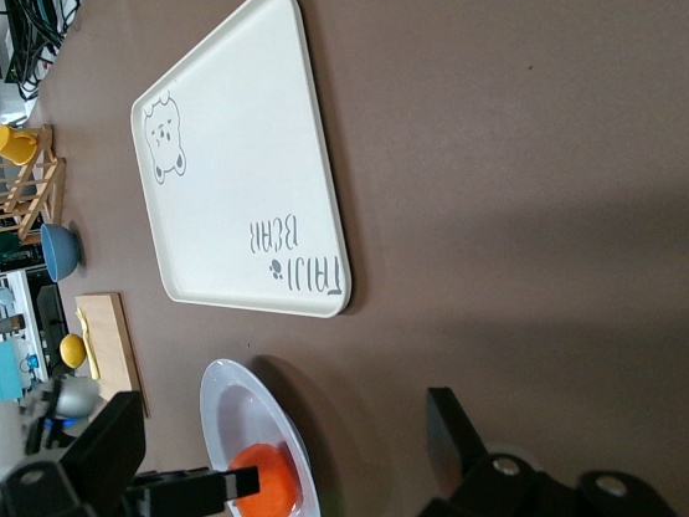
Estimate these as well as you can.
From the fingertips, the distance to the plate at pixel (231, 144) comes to 34.2 centimeters.
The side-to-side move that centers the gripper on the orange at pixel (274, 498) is 2.7 centimeters left.
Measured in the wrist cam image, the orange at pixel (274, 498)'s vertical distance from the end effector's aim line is 23.0 centimeters down.
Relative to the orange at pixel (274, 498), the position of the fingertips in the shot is higher.
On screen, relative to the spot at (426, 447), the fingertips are higher.
